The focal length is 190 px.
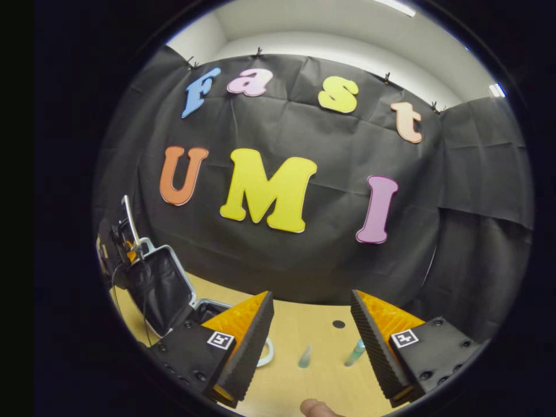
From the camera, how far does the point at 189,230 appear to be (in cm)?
77.8

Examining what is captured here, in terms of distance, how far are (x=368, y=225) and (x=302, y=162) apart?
373 mm

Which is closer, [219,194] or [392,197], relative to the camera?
[392,197]

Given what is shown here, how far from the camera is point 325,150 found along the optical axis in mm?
688

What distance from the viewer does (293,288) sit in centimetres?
68.9

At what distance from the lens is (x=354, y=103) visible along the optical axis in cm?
69.6

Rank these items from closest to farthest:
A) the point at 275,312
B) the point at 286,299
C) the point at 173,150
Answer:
the point at 275,312 → the point at 286,299 → the point at 173,150

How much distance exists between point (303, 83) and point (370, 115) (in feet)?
1.268

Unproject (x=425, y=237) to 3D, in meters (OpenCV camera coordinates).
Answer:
(0.699, 0.162, 0.657)

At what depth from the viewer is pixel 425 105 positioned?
2.327ft

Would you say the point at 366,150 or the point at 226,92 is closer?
the point at 366,150

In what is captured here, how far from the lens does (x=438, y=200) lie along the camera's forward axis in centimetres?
66.9

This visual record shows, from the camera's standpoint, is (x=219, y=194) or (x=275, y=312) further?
(x=219, y=194)

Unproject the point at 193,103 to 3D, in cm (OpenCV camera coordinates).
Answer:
(-53.5, -68.4, 81.8)

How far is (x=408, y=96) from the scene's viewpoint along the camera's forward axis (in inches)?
27.60

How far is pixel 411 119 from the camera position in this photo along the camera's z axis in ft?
2.230

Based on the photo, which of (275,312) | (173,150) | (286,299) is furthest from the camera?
(173,150)

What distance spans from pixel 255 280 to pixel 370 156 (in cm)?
76.8

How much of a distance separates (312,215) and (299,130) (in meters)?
0.411

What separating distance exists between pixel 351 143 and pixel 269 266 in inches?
26.32

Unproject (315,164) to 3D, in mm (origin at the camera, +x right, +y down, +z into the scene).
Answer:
(143, -194, 681)

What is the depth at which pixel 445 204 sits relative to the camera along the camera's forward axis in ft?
2.099

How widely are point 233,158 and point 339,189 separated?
0.458 metres
